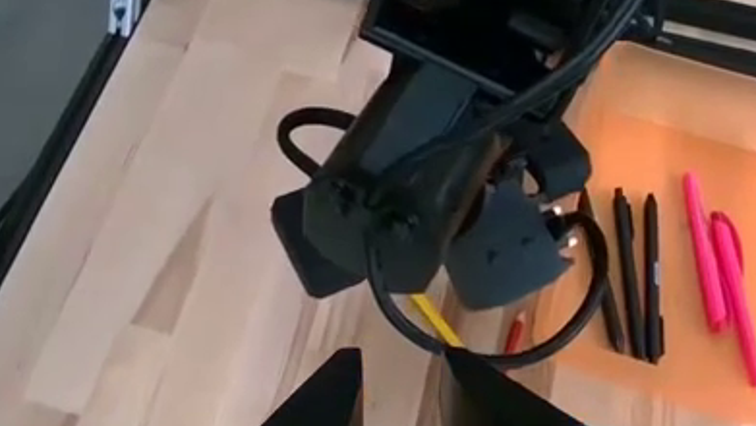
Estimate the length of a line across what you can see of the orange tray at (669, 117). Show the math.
Real span: about 26.8 cm
Edges: (700, 410), (714, 69)
Span in pixels = sqrt((714 - 700)^2 + (410 - 69)^2) = 341 px
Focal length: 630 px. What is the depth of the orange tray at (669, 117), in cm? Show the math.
Distance from the camera = focal length * real span / span in pixels = 630 * 26.8 / 341 = 49.5 cm
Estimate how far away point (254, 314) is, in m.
0.462
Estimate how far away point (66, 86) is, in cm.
156.0
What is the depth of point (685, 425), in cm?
44.4
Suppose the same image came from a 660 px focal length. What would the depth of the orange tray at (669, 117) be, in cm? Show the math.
Distance from the camera = focal length * real span / span in pixels = 660 * 26.8 / 341 = 51.9 cm
